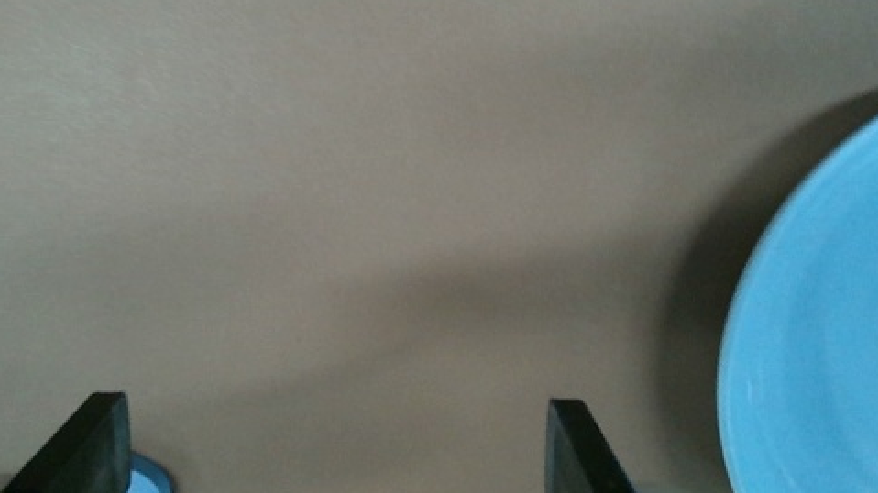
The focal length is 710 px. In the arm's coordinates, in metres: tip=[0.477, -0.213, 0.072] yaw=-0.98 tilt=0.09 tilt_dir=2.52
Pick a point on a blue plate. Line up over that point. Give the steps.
Blue plate: pixel (844, 334)
Going straight down, the gripper lands at: (372, 319)
Error right in the picture ≈ 0.151 m
Error up in the picture ≈ -0.003 m
Picture right, in the arm's axes = (cos(yaw), sin(yaw)) = (cos(-0.98), sin(-0.98)) = (0.557, -0.830)
Picture up, in the arm's axes = (-sin(yaw), cos(yaw)) = (0.830, 0.557)
Move = error right × picture right + error up × picture up = 0.151 × (0.557, -0.830) + (-0.003) × (0.830, 0.557) = (0.082, -0.127) m
Goal = tip + move = (0.477, -0.213) + (0.082, -0.127) = (0.559, -0.340) m
Distance to move = √(0.082² + (-0.127)²) = 0.151 m
Lined up already (within 0.02 m)? 0.151 ≥ 0.02, so no
